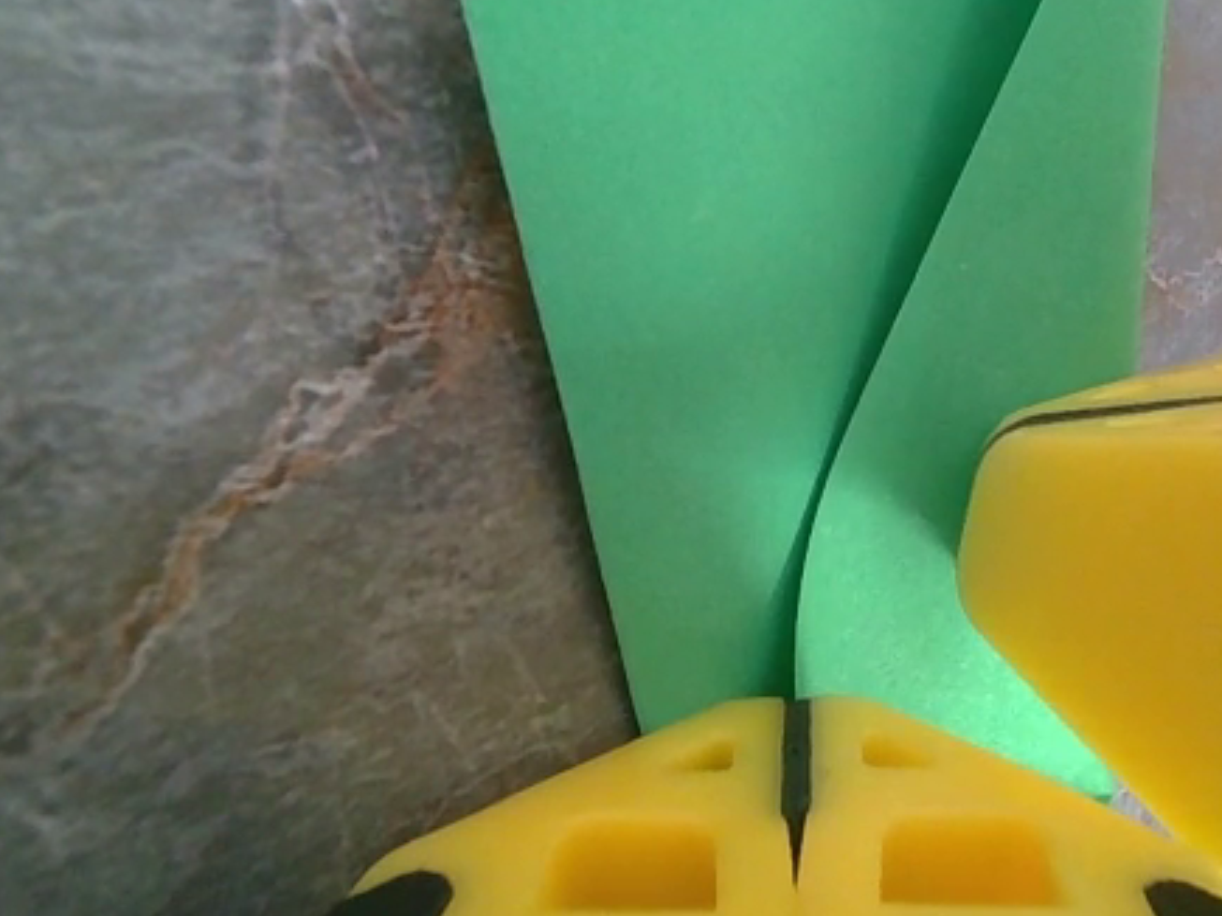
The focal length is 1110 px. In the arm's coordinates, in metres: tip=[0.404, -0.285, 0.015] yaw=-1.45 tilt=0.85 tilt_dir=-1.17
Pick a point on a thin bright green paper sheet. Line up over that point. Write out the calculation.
Thin bright green paper sheet: pixel (827, 144)
Going straight down, the gripper lands at: (765, 739)
Offset right in the image ≈ 0.005 m
Offset up in the image ≈ 0.051 m
Image right, in the arm's axes = (cos(yaw), sin(yaw)) = (cos(-1.45), sin(-1.45)) = (0.121, -0.993)
Image up, in the arm's axes = (-sin(yaw), cos(yaw)) = (0.993, 0.121)
Move = offset right × image right + offset up × image up = 0.005 × (0.121, -0.993) + 0.051 × (0.993, 0.121) = (0.051, 0.001) m
New position = tip + move = (0.404, -0.285) + (0.051, 0.001) = (0.455, -0.284) m
Length of the move = √(0.051² + 0.001²) = 0.051 m
Lined up already (within 0.02 m)? 0.051 ≥ 0.02, so no
